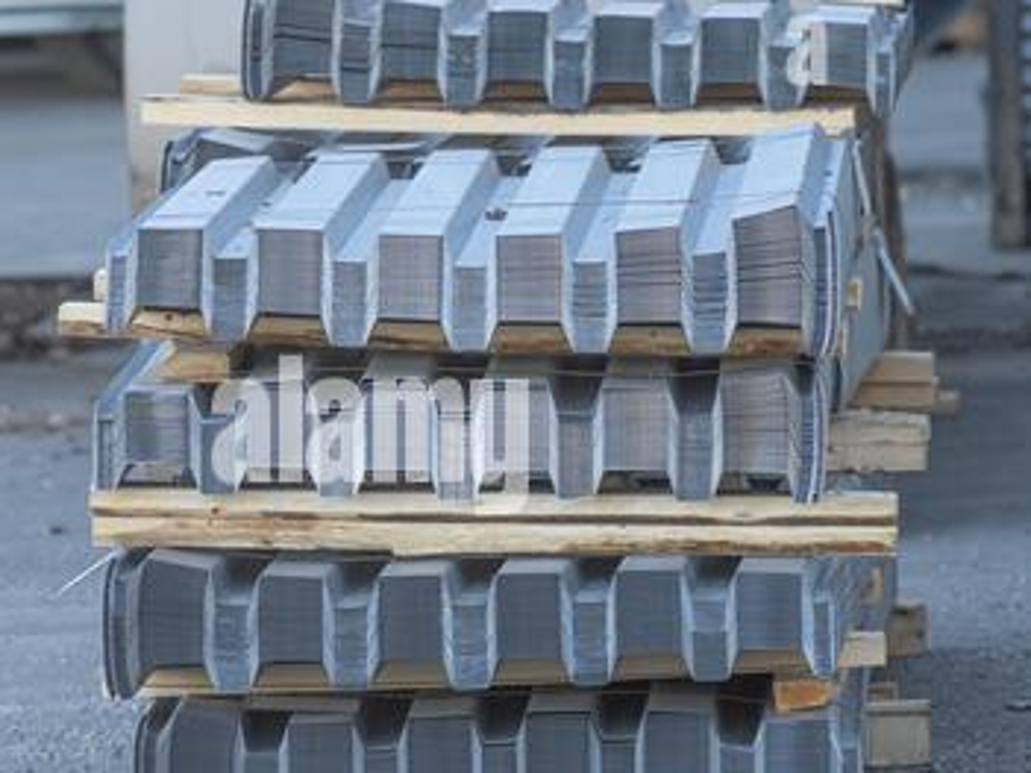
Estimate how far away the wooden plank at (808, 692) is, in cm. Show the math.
Edges: (771, 692), (838, 688)
Real size ≈ 12.0 cm
Size in pixels = √((838 - 771)² + (692 - 688)²) = 67 px
Focal length ≈ 6230 px
Depth = focal length · real size / size in pixels = 6230 · 12.0 / 67 = 1115.8 cm
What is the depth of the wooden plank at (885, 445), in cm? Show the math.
Edges: (828, 439), (929, 444)
Real size ≈ 20.8 cm
Size in pixels = √((929 - 828)² + (444 - 439)²) = 101 px
Depth = focal length · real size / size in pixels = 6230 · 20.8 / 101 = 1283.0 cm
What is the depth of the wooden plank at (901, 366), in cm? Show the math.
Edges: (865, 375), (937, 375)
Real size ≈ 16.4 cm
Size in pixels = 937 - 865 = 72 px
Depth = focal length · real size / size in pixels = 6230 · 16.4 / 72 = 1419.1 cm
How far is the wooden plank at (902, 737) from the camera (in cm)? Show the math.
Edges: (899, 698), (899, 767)
Real size ≈ 14.6 cm
Size in pixels = 767 - 698 = 69 px
Depth = focal length · real size / size in pixels = 6230 · 14.6 / 69 = 1318.2 cm
